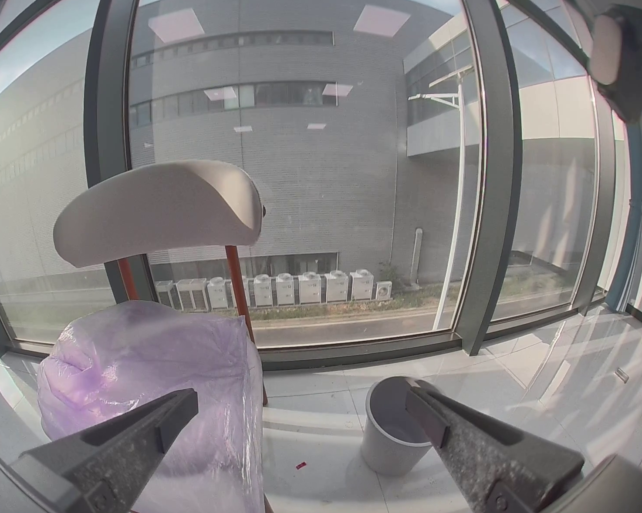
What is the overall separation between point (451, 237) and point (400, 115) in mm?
536

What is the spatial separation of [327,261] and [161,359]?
64.6 cm

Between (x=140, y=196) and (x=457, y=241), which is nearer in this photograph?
(x=140, y=196)

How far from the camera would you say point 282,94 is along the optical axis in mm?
671

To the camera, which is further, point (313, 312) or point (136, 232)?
point (313, 312)

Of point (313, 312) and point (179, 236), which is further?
point (313, 312)

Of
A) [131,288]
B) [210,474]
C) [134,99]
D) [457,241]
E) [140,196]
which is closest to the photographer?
[210,474]

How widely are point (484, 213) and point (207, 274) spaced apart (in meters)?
1.179

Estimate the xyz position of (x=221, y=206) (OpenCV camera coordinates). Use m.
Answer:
(-0.187, -0.100, 0.404)

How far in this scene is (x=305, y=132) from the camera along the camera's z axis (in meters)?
0.724

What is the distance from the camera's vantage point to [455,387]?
77.0cm

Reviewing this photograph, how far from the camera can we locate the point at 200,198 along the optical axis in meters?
0.402

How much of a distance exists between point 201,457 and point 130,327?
0.900 feet

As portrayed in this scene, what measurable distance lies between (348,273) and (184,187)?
0.651 meters

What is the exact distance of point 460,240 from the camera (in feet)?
3.096

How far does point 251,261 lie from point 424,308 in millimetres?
795

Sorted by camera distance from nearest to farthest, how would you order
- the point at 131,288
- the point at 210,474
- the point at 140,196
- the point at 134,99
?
1. the point at 210,474
2. the point at 140,196
3. the point at 131,288
4. the point at 134,99

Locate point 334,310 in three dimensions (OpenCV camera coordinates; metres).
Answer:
(0.059, 0.219, 0.918)

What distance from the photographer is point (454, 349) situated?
1002 millimetres

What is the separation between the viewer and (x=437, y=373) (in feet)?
2.794

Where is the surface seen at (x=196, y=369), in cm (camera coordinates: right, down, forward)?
(-20.4, 18.5, 30.9)

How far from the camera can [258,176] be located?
0.734 meters

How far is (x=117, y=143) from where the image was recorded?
55.2 centimetres
